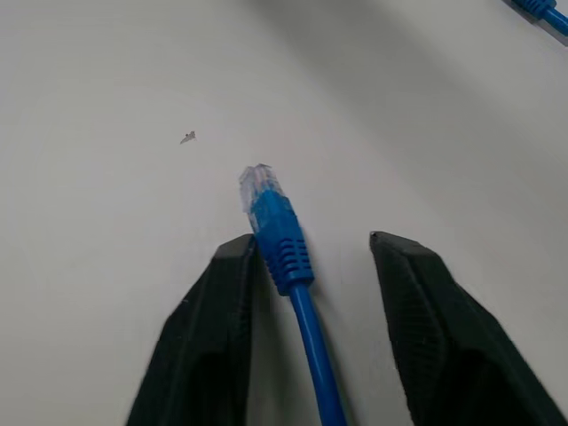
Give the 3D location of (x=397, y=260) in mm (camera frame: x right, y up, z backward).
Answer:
(26, -11, -78)

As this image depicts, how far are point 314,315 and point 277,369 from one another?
0.020m

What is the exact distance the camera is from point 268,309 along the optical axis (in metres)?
0.091

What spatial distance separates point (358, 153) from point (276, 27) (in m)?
0.073

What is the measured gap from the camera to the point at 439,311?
6.4cm

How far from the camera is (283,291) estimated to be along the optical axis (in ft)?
0.288

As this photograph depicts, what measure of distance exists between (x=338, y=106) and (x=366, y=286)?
0.230 feet

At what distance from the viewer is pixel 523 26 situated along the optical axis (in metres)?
0.162

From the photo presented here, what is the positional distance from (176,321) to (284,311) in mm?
33

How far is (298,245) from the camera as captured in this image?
90mm

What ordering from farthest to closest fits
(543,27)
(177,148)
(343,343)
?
(543,27)
(177,148)
(343,343)

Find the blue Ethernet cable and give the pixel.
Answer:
[282, 244]

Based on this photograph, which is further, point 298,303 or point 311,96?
point 311,96

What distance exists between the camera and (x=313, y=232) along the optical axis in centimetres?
10.8

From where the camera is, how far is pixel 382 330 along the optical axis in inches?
3.70

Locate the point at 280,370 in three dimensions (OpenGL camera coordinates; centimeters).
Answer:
(0.0, -4.1, -9.0)

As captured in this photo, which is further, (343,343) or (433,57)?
(433,57)

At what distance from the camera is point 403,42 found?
15.3cm
